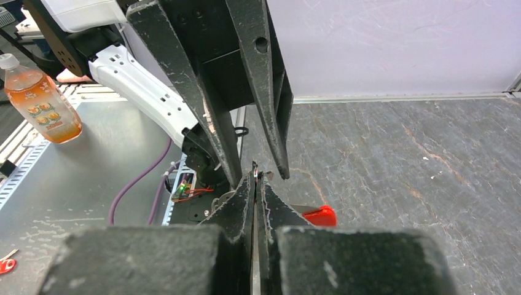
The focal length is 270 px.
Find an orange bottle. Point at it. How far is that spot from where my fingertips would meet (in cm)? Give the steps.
Where the fingertips would meet: pixel (256, 178), depth ≈ 15.0 cm
Orange bottle: pixel (37, 98), depth ≈ 53.6 cm
Ahead = object depth - fingertip depth = 53.6 - 15.0 = 38.6 cm
Right of the fingertips ≈ -45.0 cm
Down from the fingertips ≈ -11.8 cm
Total distance = √(ahead² + right² + down²) = √(38.6² + (-45.0)² + (-11.8)²) = 60.4 cm
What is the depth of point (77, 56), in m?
0.401
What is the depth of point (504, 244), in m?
0.419
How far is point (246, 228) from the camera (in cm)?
7.5
